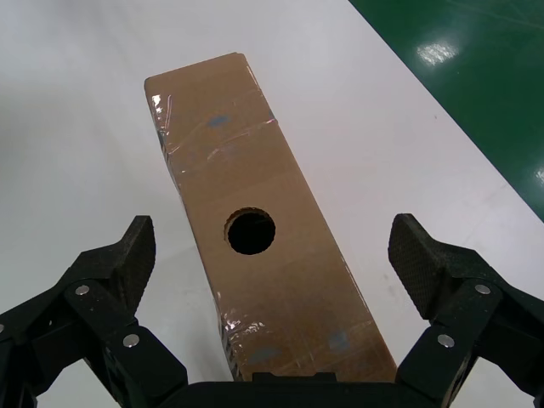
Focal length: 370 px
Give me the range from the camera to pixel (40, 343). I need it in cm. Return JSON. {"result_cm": 8.6}
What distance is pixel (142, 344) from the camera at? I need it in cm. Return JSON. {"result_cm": 7.7}
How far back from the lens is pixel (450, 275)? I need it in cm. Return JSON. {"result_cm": 11.0}
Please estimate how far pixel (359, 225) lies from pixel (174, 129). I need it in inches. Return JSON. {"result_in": 9.7}
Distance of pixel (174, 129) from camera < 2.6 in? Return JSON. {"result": false}
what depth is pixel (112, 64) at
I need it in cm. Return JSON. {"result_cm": 43.6}
